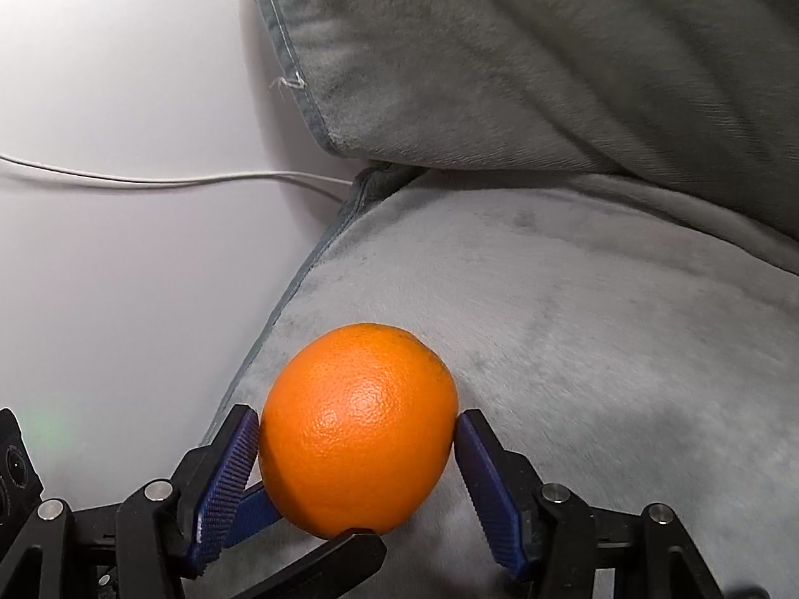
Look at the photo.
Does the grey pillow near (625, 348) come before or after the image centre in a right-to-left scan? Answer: before
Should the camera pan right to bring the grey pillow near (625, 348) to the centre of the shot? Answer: yes
